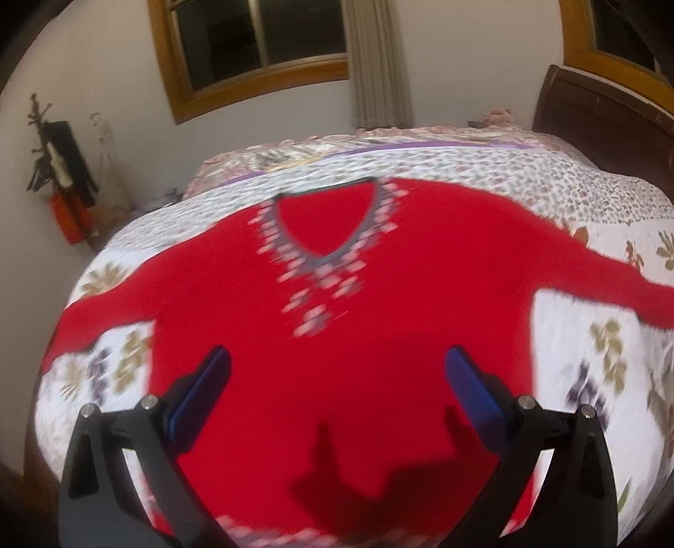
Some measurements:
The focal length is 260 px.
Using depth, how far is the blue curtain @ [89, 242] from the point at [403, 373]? Not in frame.
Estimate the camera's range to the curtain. 120.1 cm.
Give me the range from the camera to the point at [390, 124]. 152.3 cm.
